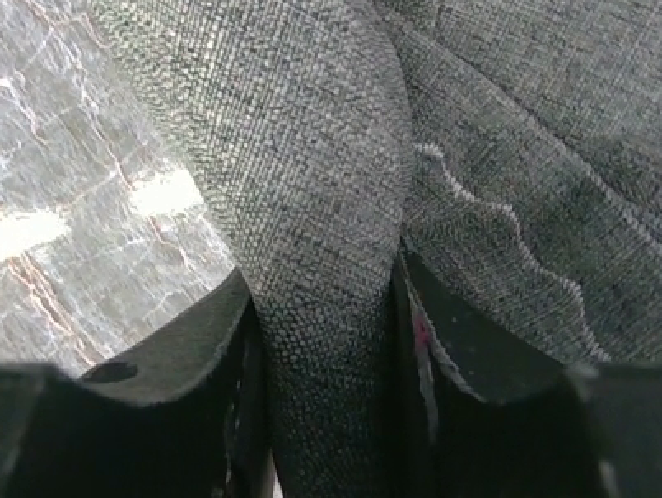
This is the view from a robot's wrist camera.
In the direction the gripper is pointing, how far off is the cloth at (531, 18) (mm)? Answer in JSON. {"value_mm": 25}
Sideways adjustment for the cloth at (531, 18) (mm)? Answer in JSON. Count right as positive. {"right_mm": 40}
